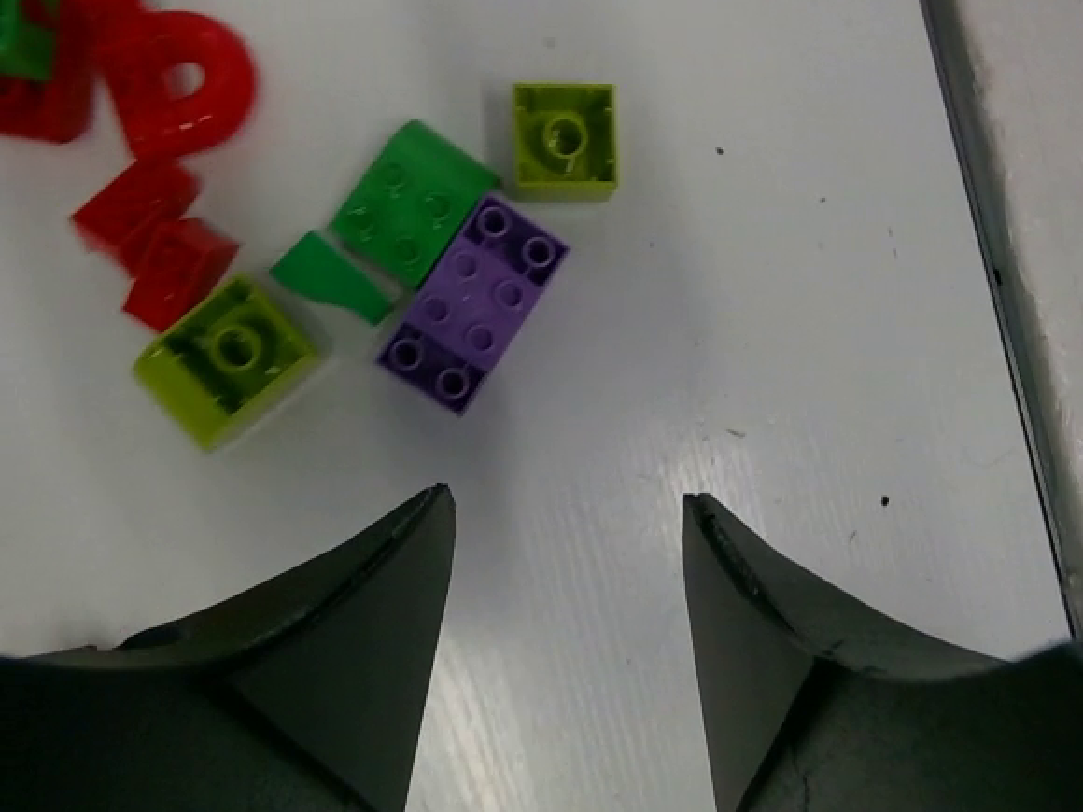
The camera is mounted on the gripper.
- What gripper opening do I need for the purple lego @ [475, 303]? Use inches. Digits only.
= 1.2
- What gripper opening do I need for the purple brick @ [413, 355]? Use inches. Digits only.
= 0.6
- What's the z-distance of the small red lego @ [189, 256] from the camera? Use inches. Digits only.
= 8.4
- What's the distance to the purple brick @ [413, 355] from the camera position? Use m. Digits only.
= 0.222
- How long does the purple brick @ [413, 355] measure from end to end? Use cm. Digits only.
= 2.9
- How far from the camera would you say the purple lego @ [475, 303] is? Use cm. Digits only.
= 22.3
